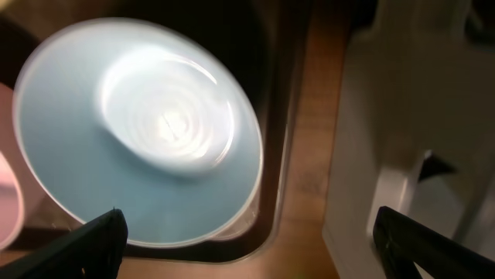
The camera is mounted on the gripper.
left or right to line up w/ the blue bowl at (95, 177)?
The blue bowl at (95, 177)? left.
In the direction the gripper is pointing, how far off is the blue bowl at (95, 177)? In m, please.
I'd say 0.056 metres.
